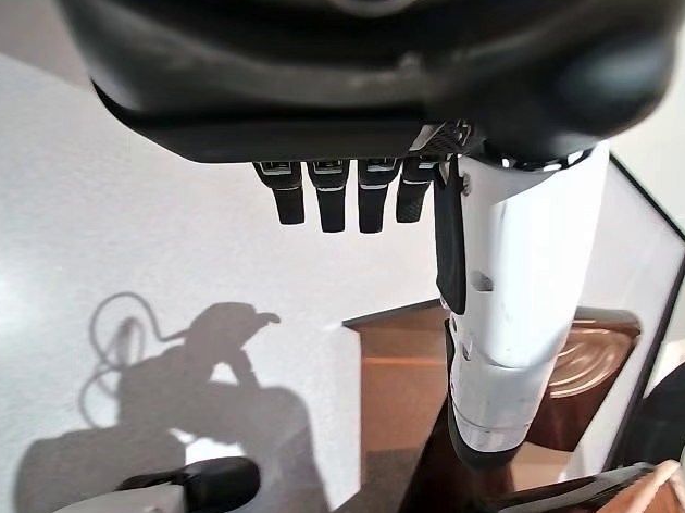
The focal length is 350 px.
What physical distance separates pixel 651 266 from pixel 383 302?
101.1 centimetres

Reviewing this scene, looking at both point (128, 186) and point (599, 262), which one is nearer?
point (128, 186)

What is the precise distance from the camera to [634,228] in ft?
3.81

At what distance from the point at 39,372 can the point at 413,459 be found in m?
0.56

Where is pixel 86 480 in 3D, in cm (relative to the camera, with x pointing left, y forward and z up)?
(31.2, 43.6, -27.4)

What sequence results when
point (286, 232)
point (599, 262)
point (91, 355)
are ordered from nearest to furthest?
point (91, 355) < point (286, 232) < point (599, 262)

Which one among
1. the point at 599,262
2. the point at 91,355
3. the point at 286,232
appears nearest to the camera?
the point at 91,355

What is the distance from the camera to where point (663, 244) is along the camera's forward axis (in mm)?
1199

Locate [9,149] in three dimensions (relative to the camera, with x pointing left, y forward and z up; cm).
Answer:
(52.0, 55.4, 16.7)

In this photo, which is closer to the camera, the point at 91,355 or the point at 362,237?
the point at 91,355

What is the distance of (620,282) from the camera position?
1.02 m

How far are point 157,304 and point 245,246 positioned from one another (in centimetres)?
16.9

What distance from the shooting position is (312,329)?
0.62 metres

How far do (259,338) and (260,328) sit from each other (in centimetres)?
1.6

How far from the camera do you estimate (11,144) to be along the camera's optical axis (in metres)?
0.56

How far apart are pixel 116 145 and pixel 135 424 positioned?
0.46 metres

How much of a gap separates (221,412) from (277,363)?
0.11m

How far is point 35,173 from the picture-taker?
1.817ft

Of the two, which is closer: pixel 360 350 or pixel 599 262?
pixel 360 350

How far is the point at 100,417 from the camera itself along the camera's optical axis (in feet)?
1.52

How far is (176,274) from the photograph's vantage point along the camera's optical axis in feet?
1.87

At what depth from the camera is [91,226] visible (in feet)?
1.81

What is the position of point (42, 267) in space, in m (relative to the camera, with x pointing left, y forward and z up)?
(0.426, 0.508, -0.016)
